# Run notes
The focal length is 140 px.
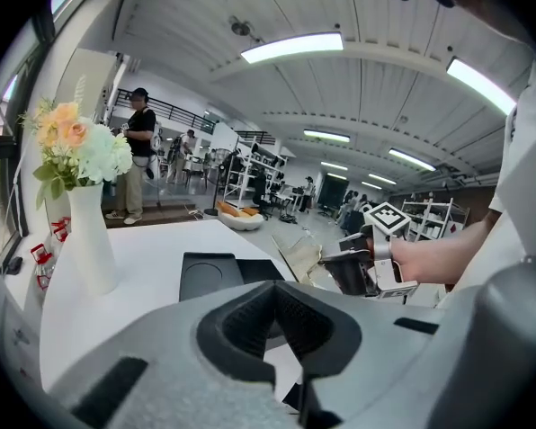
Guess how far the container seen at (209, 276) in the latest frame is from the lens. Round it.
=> The depth is 0.3 meters.
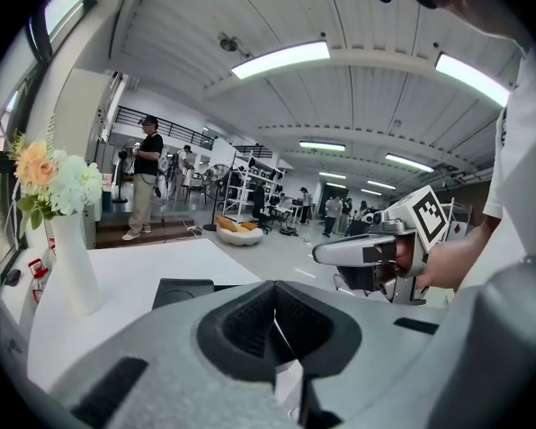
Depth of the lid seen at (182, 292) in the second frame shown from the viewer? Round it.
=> It's roughly 0.3 meters from the lens.
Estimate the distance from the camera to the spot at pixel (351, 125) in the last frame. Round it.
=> Maybe 2.4 meters.
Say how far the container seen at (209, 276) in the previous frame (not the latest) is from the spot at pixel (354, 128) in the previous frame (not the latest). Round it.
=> Estimated: 4.0 meters.
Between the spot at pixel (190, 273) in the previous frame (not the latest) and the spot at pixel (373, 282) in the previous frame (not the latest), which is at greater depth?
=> I'd go with the spot at pixel (190, 273) in the previous frame (not the latest).
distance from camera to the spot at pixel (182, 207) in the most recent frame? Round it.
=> Approximately 3.3 meters.
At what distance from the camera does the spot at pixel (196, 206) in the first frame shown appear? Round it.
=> I'd estimate 2.8 meters.
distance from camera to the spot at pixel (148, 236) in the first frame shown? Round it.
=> That's 0.4 meters.
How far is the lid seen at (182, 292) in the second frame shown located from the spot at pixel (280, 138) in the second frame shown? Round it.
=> Somewhere around 4.8 meters.
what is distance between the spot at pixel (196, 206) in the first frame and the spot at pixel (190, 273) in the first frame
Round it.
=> 2.9 meters
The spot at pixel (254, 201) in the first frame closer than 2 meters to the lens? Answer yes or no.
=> No
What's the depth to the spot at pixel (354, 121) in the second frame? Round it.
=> It's 2.2 meters away.
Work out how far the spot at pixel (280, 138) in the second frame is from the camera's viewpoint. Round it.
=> Its depth is about 4.1 meters.
